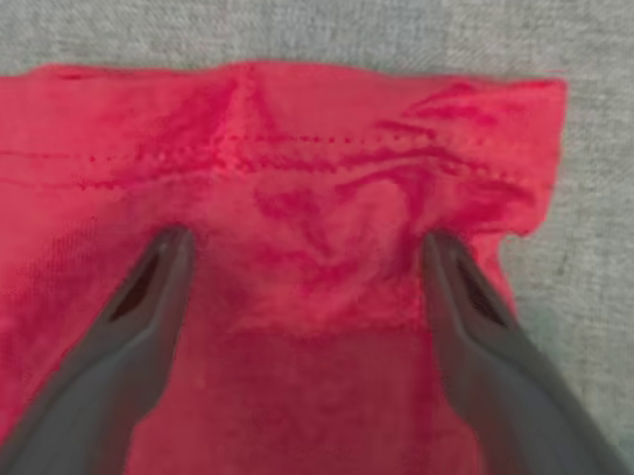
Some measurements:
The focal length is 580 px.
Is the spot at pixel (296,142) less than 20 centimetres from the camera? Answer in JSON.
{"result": true}
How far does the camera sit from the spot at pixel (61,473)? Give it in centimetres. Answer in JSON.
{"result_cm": 6.4}
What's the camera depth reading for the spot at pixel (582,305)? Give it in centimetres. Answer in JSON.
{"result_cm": 9.2}
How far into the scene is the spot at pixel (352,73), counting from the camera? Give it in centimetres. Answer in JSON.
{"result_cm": 9.3}
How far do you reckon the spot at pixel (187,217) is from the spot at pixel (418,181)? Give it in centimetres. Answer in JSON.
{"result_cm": 3.9}
